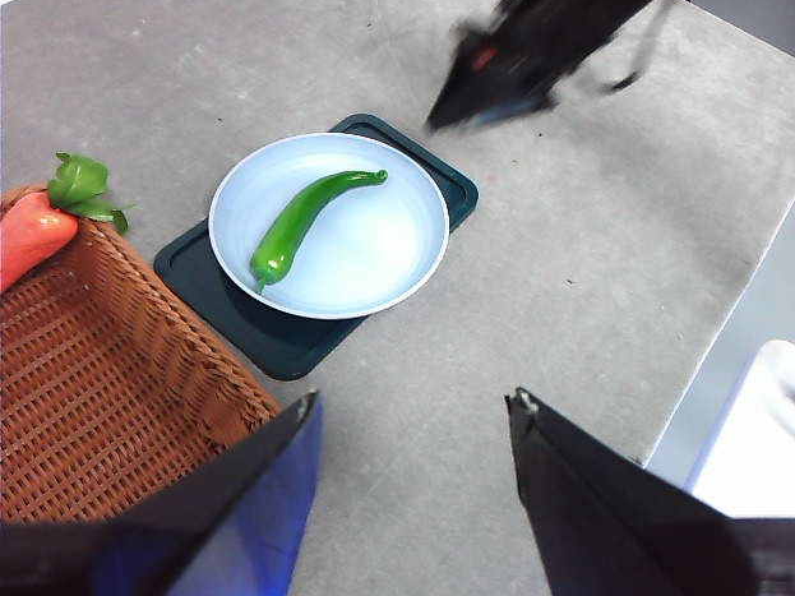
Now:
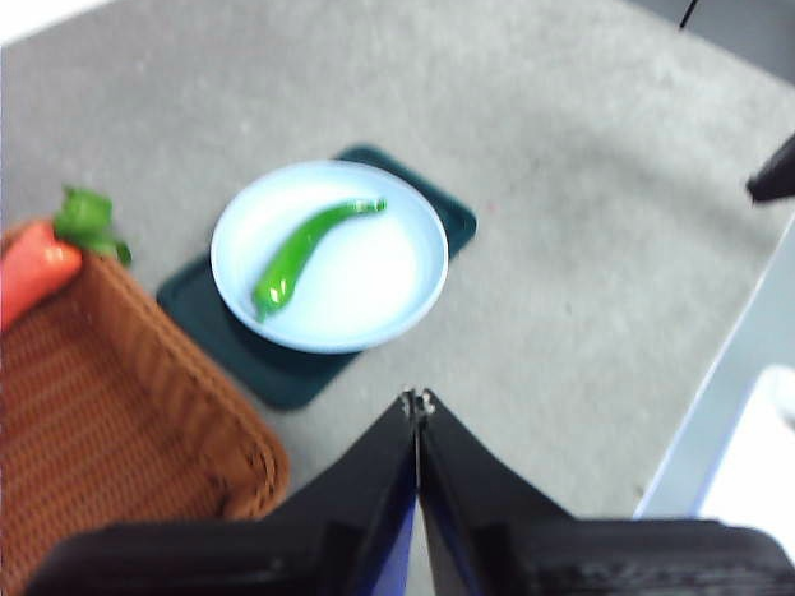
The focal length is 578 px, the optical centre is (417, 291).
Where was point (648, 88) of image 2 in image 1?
[654, 59]
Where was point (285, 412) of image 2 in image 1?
[283, 379]
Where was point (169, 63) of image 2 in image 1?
[165, 29]
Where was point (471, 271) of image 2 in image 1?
[472, 242]
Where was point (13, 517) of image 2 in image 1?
[12, 480]
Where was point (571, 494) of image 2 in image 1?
hidden
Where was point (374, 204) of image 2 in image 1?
[374, 175]
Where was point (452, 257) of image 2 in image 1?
[453, 227]
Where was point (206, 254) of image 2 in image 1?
[203, 223]
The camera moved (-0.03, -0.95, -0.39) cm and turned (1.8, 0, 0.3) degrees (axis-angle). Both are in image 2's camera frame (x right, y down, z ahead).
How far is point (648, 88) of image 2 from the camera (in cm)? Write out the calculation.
Match in image 1: (654, 59)
Lens distortion: small
With the camera's turn undone = (654, 59) rotated by (-1.8, 0, -0.3) degrees = (650, 79)
Parallax in y = 79 - 88 = -9 px, too small to triangulate
Estimated depth ≈ 73.3 cm
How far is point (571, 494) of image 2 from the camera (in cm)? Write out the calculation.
Match in image 1: hidden, so can't triangulate
Estimated depth ≈ 43.2 cm
